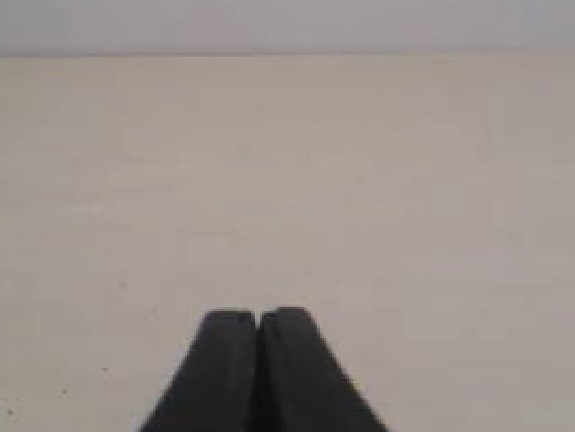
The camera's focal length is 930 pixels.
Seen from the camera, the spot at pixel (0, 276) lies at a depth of 18 inches.
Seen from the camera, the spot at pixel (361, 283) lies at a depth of 18 inches.
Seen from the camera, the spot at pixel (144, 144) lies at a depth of 23 inches.
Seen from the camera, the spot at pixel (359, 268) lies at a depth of 18 inches.
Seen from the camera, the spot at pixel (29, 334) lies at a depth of 17 inches.
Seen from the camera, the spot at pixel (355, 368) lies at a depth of 16 inches.
